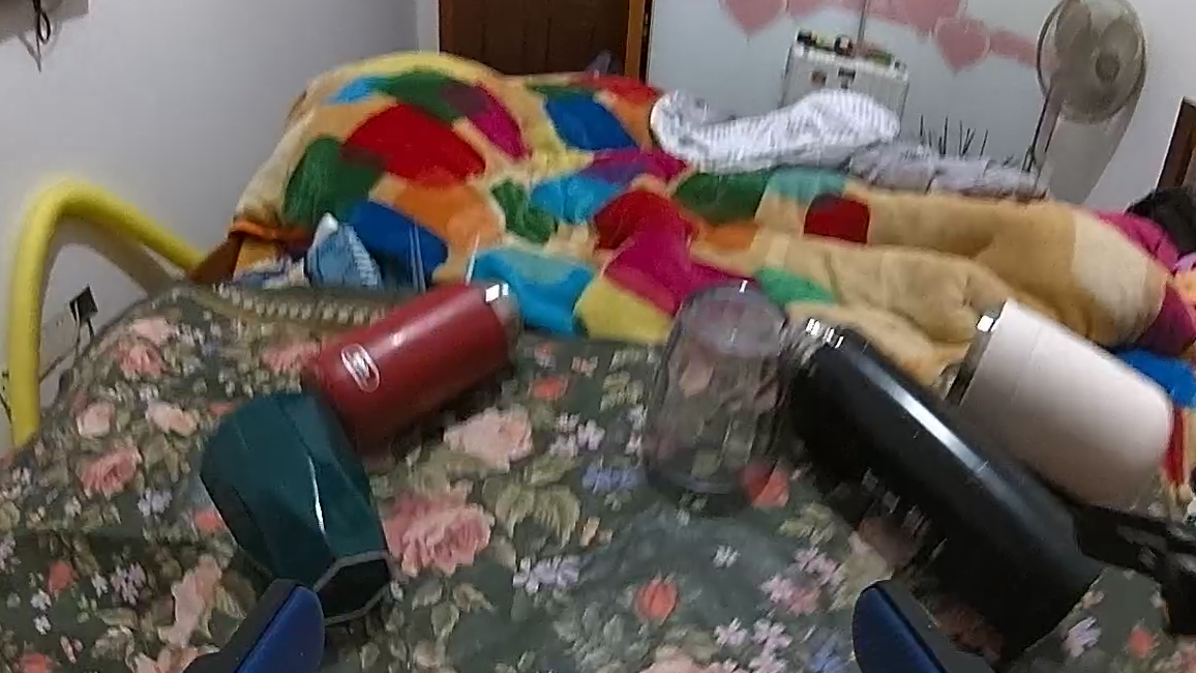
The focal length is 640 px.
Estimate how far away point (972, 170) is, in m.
0.719
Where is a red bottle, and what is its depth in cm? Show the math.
Pixel: (417, 361)
Opposite edges: (387, 311), (444, 406)
Size in pixels = √((444 - 387)² + (406 - 311)²) = 111 px
Physical size ≈ 5.9 cm
Distance = focal length · physical size / size in pixels = 640 · 5.9 / 111 = 34.0 cm
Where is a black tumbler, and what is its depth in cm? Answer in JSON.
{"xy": [929, 475], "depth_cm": 25.8}
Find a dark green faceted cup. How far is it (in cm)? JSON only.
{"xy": [303, 496], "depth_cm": 23.1}
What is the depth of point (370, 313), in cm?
55.7
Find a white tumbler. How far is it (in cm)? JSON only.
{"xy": [1069, 403], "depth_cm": 27.2}
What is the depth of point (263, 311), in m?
0.602
